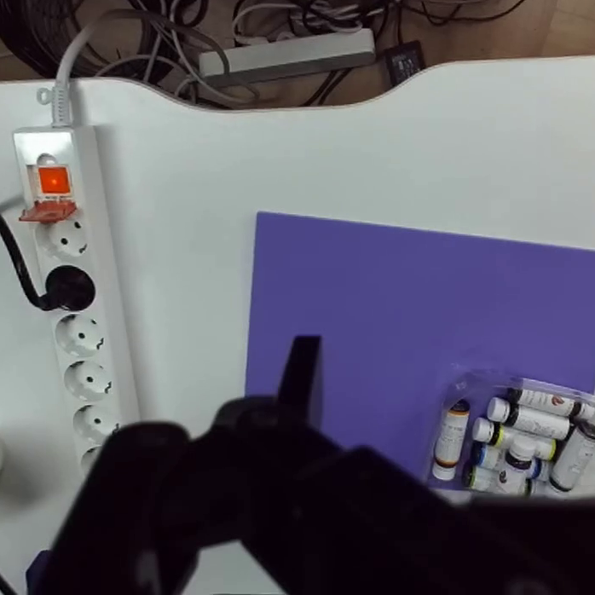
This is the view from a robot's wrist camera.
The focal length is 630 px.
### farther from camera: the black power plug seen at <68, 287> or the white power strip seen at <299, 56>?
The white power strip

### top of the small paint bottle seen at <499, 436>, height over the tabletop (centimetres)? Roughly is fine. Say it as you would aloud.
Four centimetres

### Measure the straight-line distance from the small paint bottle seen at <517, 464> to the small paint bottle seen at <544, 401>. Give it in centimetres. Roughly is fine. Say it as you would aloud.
Six centimetres

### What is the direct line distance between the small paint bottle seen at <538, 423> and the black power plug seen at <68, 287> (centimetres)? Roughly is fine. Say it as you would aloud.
Forty-two centimetres

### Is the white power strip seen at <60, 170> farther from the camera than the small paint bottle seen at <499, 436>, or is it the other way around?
The small paint bottle

